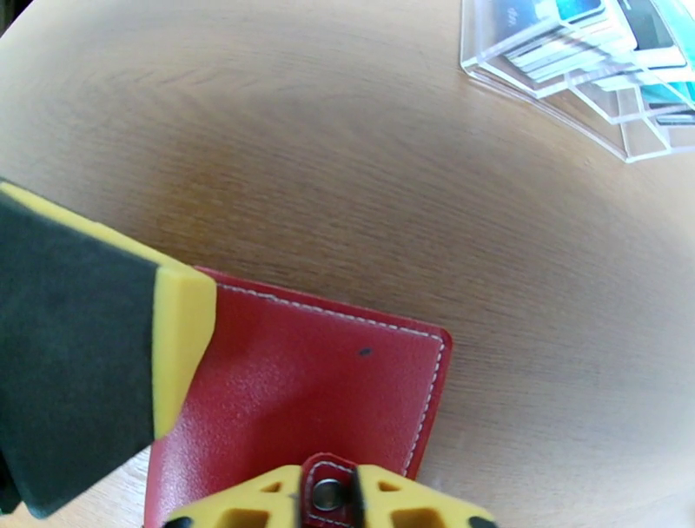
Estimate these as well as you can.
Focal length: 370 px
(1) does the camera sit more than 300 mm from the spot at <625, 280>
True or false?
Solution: False
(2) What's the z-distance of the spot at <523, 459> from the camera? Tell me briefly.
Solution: Estimated at 112 mm.
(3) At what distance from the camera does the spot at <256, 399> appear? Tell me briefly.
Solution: 98 mm from the camera.
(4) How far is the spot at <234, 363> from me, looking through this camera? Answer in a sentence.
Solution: The camera is 98 mm from the spot at <234, 363>.
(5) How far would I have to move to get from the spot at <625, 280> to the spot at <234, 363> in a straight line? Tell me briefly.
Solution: Roughly 156 mm.
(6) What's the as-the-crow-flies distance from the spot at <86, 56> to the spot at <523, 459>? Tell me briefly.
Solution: Straight line: 246 mm.
